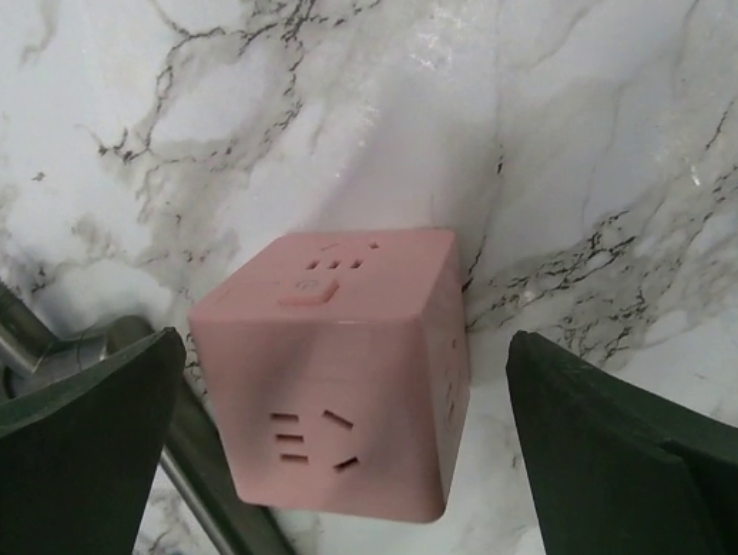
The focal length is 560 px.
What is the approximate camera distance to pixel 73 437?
0.09 m

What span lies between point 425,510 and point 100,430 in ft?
0.26

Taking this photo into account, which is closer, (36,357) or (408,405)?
(408,405)

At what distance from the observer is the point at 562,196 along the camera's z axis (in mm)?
156

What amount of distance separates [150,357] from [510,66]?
4.56 inches

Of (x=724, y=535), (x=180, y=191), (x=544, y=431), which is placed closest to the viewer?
(x=724, y=535)

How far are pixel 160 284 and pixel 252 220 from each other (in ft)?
0.17

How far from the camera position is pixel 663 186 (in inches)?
5.79

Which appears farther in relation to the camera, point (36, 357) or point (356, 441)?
point (36, 357)

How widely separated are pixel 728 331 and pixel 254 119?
0.15 m

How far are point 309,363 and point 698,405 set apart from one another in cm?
12.3

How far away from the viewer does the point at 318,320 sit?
0.12 metres

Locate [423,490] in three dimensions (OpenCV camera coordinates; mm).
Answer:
(13, 51, 135)

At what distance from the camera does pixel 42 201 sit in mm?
210

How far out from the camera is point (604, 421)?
0.291 feet

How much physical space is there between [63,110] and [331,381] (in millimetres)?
141

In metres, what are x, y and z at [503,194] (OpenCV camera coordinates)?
(0.039, -0.024, 0.160)

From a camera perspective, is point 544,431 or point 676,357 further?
point 676,357

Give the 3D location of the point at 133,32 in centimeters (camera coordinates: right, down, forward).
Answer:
(-7.3, -7.6, 17.2)

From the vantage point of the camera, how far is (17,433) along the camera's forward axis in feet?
0.27

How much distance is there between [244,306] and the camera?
0.442 ft

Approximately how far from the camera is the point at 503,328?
0.581 feet

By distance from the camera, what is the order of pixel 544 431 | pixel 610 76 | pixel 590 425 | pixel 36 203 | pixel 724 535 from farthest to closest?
pixel 36 203 > pixel 610 76 > pixel 544 431 > pixel 590 425 > pixel 724 535
